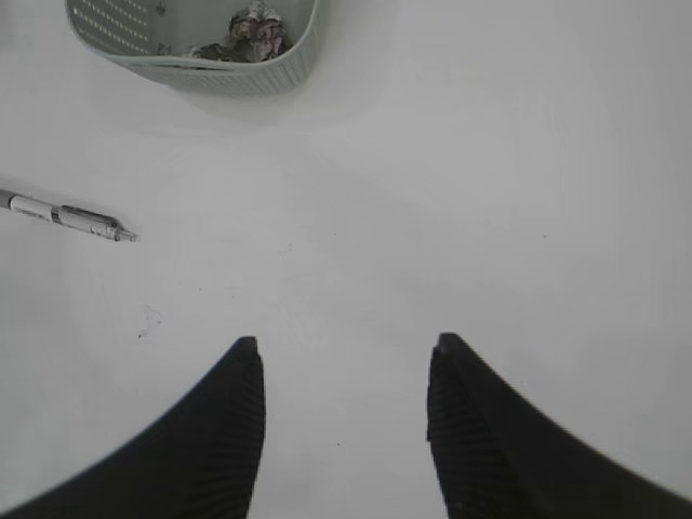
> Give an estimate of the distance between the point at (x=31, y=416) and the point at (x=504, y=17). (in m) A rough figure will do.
0.45
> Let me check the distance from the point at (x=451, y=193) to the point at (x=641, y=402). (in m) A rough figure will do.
0.19
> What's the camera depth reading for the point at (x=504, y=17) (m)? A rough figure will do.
0.39
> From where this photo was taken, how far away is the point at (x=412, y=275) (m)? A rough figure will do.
0.38
